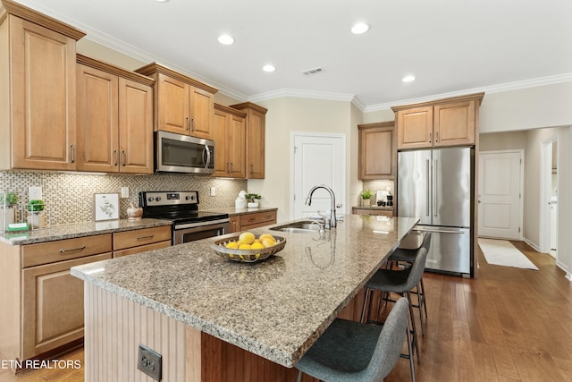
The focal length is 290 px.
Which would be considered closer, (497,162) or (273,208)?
(273,208)

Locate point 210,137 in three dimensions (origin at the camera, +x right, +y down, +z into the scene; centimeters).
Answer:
(-94, -67, 358)

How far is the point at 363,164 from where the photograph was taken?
5055mm

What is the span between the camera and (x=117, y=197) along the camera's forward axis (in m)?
2.89

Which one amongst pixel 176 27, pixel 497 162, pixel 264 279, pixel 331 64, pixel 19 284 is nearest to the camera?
pixel 264 279

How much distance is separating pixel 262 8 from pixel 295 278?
227 centimetres

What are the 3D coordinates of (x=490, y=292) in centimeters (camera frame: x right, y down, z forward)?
(239, 118, 335)

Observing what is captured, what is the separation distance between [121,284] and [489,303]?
3.49 m

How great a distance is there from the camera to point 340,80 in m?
3.98

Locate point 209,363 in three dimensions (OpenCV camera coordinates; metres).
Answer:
(-0.22, 0.50, 0.83)

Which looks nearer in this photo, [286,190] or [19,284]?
[19,284]

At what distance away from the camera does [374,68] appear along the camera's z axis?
3564 mm

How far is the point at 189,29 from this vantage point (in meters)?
2.71

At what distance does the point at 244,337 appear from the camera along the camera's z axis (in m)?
0.65

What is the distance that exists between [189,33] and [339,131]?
8.55 ft

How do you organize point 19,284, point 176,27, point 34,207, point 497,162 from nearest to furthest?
1. point 19,284
2. point 34,207
3. point 176,27
4. point 497,162

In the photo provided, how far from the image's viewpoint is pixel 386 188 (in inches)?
200

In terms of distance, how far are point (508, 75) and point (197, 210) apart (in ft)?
14.6

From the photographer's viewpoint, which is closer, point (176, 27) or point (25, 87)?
point (25, 87)

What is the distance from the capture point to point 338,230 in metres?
2.23

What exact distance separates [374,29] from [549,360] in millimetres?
2987

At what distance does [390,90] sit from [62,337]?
472 centimetres

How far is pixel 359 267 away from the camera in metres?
1.24
